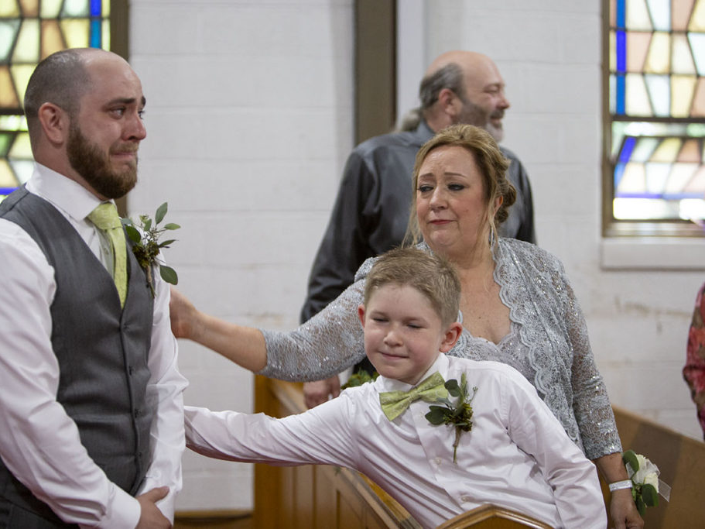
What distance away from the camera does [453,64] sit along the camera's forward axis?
3.12 m

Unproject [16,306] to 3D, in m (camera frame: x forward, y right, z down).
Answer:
(1.41, -0.56, 0.07)

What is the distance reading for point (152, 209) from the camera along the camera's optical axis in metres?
4.08

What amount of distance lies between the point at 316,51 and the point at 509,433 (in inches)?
113

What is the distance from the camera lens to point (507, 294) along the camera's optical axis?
2058 millimetres

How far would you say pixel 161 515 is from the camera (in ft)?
5.18

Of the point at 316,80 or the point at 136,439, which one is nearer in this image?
the point at 136,439

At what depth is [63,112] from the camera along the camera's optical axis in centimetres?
155

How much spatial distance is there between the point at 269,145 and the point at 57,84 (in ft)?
8.55

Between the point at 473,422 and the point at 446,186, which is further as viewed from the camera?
the point at 446,186

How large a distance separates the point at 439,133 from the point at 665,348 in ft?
9.02

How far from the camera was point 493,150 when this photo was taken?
2058 mm

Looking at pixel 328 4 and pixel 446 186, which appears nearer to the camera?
pixel 446 186

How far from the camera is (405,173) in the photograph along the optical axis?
2.94 m

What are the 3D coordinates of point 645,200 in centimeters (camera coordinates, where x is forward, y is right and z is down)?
(455, 157, -34)

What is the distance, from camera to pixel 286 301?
13.6ft

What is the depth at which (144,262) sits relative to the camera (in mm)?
1660

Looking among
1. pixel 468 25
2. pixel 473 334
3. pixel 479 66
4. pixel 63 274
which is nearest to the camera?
pixel 63 274

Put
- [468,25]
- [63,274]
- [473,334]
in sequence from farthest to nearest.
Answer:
[468,25]
[473,334]
[63,274]

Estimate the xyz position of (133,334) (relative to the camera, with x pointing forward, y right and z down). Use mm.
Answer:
(1586, -408, 131)

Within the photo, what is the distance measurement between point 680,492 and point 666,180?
2363mm

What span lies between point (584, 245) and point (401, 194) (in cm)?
167

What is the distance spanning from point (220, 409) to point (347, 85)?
170 cm
